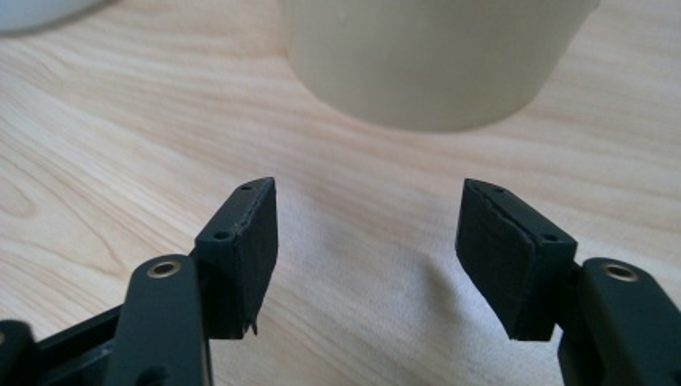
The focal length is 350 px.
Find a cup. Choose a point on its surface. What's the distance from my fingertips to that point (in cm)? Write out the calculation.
Where the fingertips would meet: pixel (367, 213), depth ≈ 11.2 cm
Cup: pixel (421, 65), depth ≈ 12.1 cm
Ahead = object depth − fingertip depth = 12.1 − 11.2 = 0.9 cm
Right of the fingertips ≈ 1.9 cm
Down from the fingertips ≈ -5.1 cm
Straight-line distance = √(ahead² + right² + down²) = √(0.9² + 1.9² + (-5.1)²) = 5.5 cm
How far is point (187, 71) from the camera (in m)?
0.173
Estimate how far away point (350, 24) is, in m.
0.117
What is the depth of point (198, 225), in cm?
12.6
